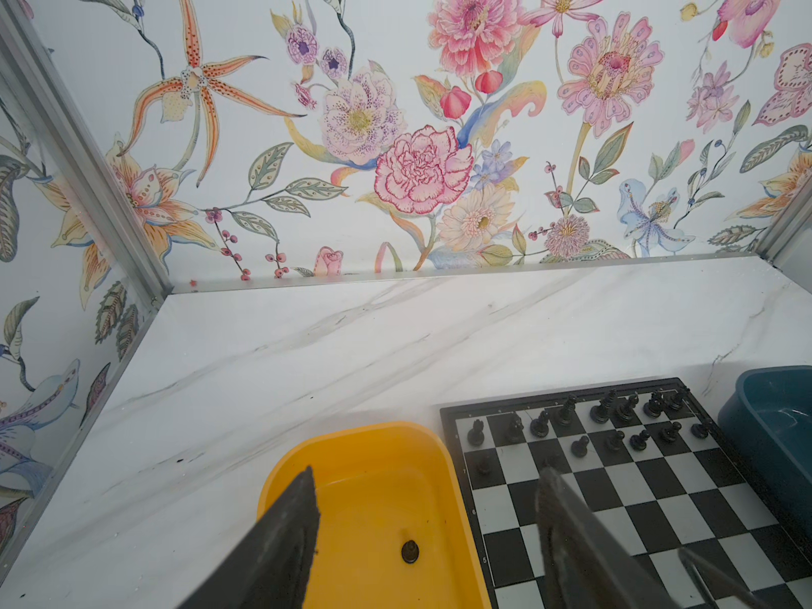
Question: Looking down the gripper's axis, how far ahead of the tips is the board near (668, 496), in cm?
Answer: 15.6 centimetres

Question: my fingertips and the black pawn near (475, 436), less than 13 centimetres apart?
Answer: no

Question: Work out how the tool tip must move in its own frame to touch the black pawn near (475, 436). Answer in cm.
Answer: right 5.4 centimetres, down 20.3 centimetres, forward 20.3 centimetres

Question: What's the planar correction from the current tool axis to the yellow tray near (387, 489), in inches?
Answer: left 1.5 inches, down 9.1 inches

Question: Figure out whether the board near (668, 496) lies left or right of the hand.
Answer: right

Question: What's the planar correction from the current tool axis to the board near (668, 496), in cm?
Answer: right 24.1 centimetres, down 23.1 centimetres

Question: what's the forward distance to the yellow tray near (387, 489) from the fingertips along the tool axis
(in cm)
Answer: 16.6 centimetres

